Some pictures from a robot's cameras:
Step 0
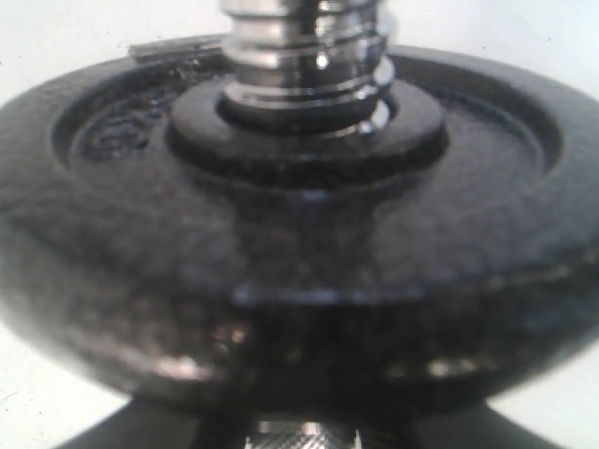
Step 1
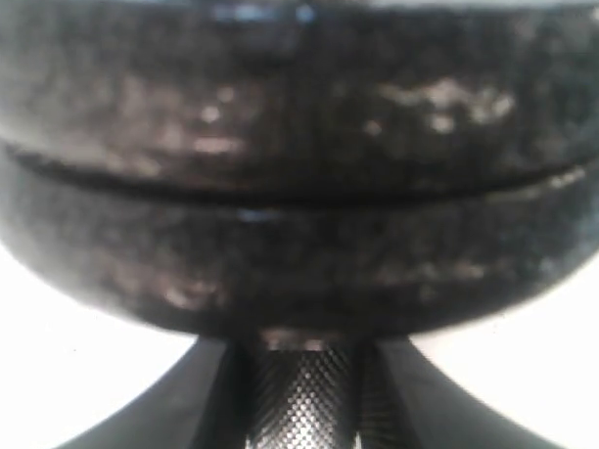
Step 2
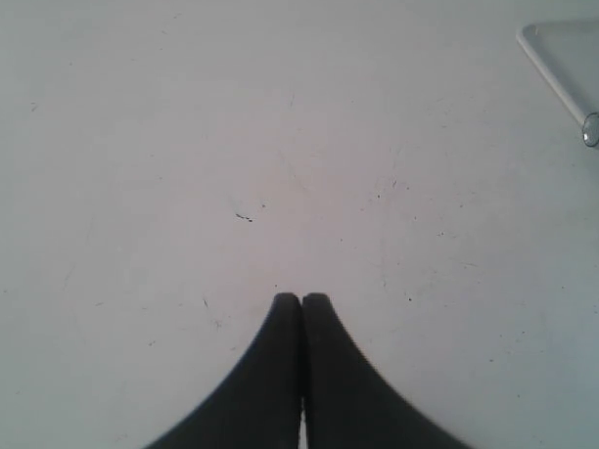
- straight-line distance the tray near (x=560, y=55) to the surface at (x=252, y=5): 12.3 in
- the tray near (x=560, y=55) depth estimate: 16.6 in
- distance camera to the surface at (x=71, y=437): 9.1 in
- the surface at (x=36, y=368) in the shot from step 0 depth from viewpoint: 8.7 in
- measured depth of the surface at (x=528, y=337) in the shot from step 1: 9.0 in
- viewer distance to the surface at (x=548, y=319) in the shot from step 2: 10.4 in
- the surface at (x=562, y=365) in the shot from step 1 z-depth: 9.1 in
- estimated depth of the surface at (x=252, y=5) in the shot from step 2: 20.5 in
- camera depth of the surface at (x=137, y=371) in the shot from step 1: 8.5 in
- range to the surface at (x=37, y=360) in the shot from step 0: 8.7 in
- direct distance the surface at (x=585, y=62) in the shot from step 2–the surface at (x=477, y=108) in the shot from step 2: 4.7 in
